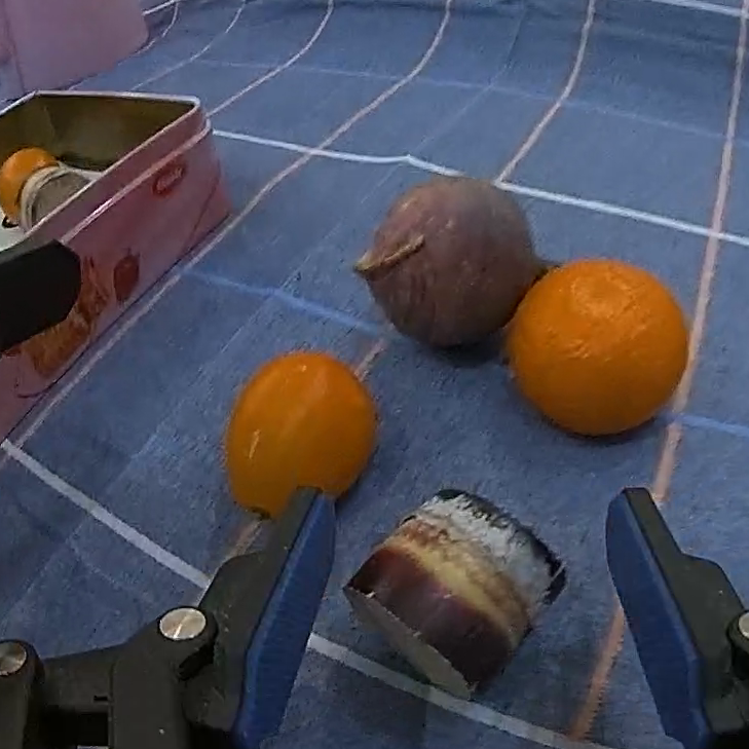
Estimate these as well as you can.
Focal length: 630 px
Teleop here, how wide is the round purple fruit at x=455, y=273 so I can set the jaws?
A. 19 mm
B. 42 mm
B
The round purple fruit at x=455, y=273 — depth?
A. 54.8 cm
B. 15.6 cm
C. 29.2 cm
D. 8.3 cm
B
